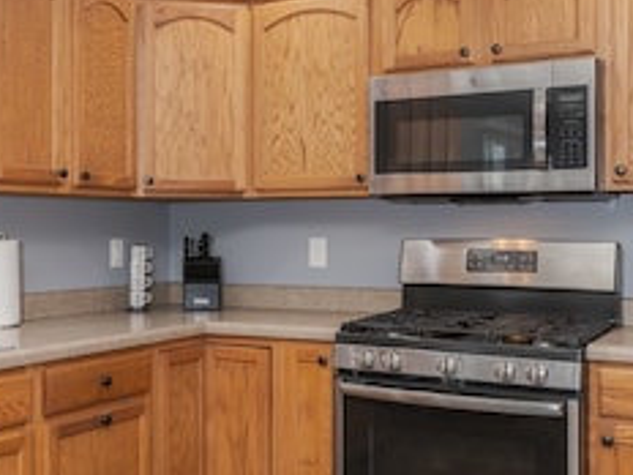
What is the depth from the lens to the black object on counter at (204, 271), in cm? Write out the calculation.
Edges: (202, 232), (202, 312)
Actual size parallel to the image plane: about 33.6 cm
Apparent size = 312 - 232 = 80 px
Focal length: about 920 px
Depth = focal length * actual size / apparent size = 920 * 33.6 / 80 = 386.4 cm
